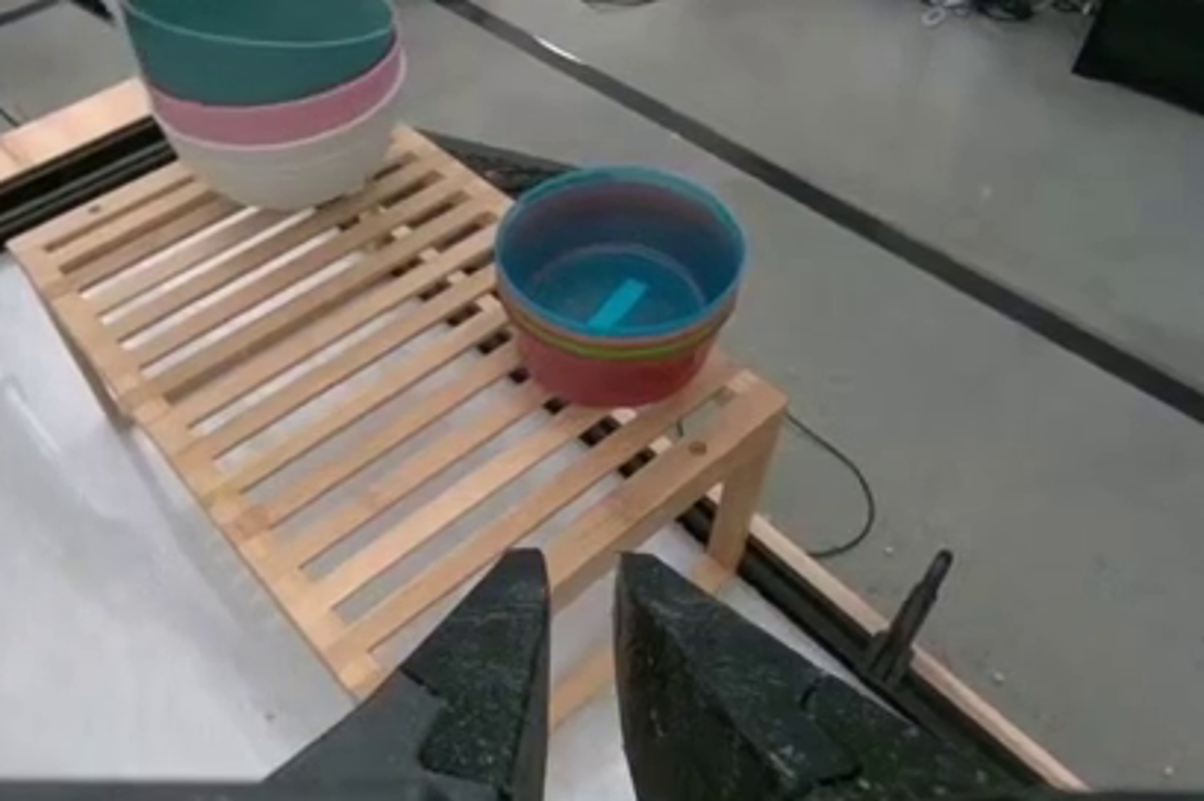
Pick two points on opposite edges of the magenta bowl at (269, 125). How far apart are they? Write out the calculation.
Physical size: about 13.0 cm
Edge pixels: (169, 125), (397, 81)
Size in the image = sqrt((397 - 169)^2 + (125 - 81)^2) = 232 px
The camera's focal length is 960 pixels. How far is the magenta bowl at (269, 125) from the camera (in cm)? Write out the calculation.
Distance from the camera = focal length * physical size / size in the image = 960 * 13.0 / 232 = 53.8 cm
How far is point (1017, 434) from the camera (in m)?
1.713
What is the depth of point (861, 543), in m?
1.576
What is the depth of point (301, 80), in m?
0.505
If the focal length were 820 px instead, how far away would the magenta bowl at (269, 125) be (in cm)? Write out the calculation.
Distance from the camera = focal length * physical size / size in the image = 820 * 13.0 / 232 = 45.9 cm
